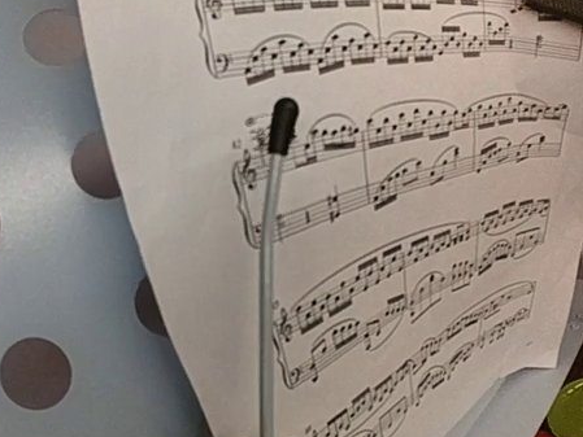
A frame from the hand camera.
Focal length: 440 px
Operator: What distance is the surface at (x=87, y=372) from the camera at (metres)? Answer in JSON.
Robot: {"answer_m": 0.10}
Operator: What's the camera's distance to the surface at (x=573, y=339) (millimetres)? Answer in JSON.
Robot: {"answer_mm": 239}
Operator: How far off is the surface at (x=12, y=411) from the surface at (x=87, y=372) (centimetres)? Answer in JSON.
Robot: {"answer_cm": 2}
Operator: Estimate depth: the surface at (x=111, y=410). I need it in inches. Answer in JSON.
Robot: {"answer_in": 4}
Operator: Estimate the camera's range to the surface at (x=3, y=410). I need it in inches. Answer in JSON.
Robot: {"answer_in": 3}
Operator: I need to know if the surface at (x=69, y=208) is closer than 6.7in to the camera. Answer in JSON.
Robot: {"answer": true}
